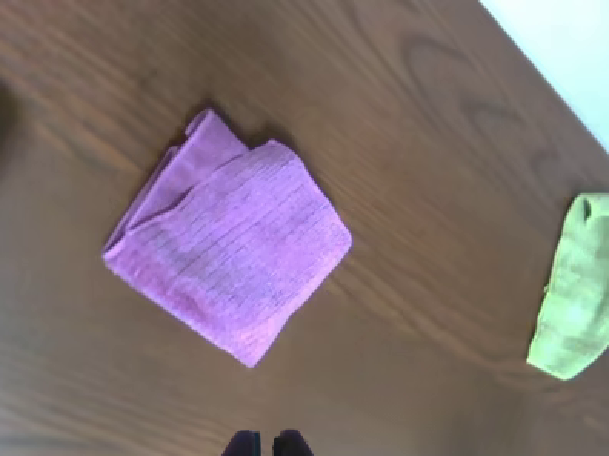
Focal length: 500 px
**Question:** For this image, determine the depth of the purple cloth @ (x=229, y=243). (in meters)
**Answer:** It's 0.364 m away.

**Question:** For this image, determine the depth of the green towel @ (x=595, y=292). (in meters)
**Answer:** It's 0.645 m away.

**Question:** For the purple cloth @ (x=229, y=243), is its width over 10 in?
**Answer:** Nope

